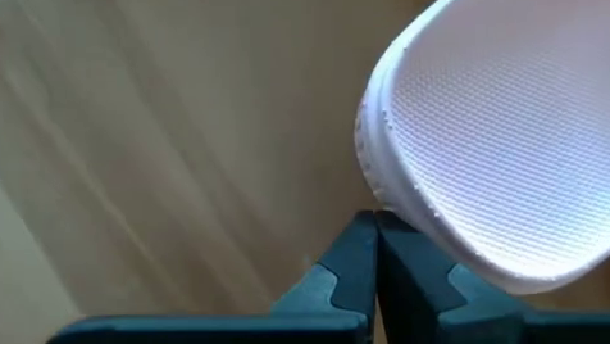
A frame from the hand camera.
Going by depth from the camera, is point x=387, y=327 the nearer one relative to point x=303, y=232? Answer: Yes
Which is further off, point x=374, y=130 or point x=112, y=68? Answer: point x=112, y=68
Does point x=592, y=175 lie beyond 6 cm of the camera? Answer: Yes
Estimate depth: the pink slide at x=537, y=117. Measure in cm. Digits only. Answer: 11.2
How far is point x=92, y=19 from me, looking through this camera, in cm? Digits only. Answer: 12.8
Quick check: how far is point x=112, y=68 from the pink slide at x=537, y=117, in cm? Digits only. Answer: 12.5
